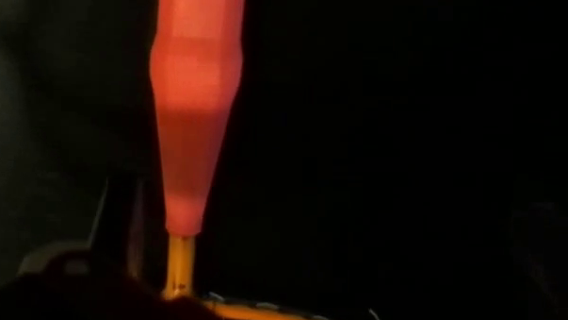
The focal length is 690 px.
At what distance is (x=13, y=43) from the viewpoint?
0.200 meters

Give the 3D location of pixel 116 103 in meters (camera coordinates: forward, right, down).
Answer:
(0.212, -0.053, -0.018)

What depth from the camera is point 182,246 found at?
0.733ft

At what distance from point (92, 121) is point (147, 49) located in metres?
0.029

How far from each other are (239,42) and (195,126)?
0.028 meters

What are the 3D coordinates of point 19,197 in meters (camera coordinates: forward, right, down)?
(0.216, -0.085, 0.012)

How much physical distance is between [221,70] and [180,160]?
0.033 meters

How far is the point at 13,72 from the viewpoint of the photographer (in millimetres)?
203

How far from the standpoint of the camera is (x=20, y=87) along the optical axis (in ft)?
0.671

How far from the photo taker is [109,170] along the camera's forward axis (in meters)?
0.219

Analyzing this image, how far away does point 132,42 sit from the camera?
8.16 inches

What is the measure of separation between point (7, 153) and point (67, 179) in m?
0.021

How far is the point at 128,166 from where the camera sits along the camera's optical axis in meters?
0.220

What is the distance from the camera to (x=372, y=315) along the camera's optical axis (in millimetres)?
254

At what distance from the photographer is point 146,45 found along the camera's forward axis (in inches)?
8.21

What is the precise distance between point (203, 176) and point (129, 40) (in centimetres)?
4.8

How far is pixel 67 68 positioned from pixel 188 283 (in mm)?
81

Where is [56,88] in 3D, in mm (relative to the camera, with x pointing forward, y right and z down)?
(207, -71, -22)
